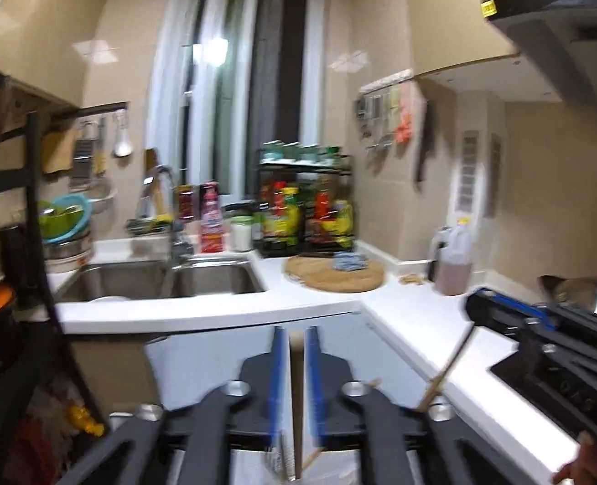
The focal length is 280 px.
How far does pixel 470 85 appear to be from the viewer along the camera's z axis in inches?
27.60

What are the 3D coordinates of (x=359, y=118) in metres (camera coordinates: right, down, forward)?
(0.255, -0.526, 1.081)

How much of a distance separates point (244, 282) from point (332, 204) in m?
0.486

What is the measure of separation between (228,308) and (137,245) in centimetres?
64.8

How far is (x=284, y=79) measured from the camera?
3.790ft

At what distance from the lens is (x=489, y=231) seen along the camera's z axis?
84.0cm

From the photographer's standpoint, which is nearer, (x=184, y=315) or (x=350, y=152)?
(x=184, y=315)

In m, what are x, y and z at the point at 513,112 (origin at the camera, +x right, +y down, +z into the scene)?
(0.777, -0.494, 0.715)

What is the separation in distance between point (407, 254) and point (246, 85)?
3.246 feet

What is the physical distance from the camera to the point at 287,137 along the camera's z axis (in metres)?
1.235

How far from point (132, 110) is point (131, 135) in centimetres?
11.0

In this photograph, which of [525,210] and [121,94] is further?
[121,94]

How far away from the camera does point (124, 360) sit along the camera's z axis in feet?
1.881

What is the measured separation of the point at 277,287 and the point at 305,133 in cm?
78.7

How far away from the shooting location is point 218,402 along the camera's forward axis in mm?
66

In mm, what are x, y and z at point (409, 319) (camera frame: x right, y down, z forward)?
(281, 189, 647)

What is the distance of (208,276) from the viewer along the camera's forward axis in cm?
98.0

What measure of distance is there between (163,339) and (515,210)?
1165mm

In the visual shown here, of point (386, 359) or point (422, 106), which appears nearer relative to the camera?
point (386, 359)

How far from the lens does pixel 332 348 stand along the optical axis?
23.35 inches

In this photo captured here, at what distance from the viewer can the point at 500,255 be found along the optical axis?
0.844 metres

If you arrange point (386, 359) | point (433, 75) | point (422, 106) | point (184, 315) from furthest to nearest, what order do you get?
point (422, 106), point (433, 75), point (184, 315), point (386, 359)

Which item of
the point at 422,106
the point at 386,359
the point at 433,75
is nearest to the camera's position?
the point at 386,359
